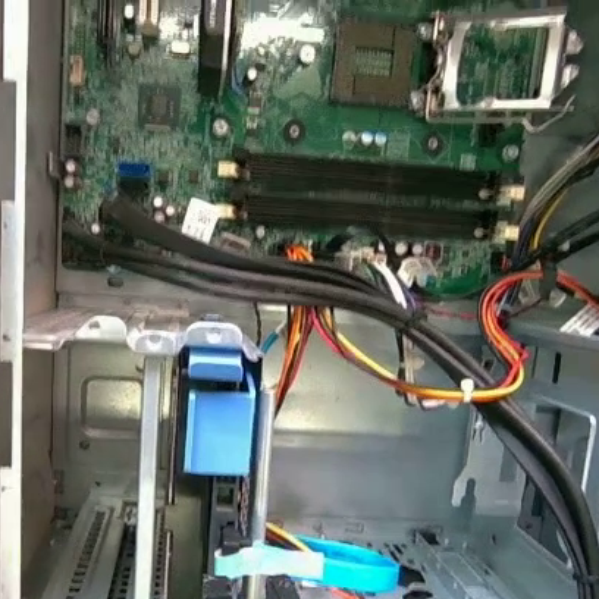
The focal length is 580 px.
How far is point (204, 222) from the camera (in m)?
0.24
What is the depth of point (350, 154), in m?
0.31
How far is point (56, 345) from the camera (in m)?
0.18
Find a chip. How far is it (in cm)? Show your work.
Location: (160, 102)
Endpoints: (159, 85), (159, 129)
Size in the image = 129 − 85 = 44 px
Real size ≈ 2.2 cm
Depth = focal length × real size ÷ size in the image = 580 × 2.2 ÷ 44 = 29.0 cm
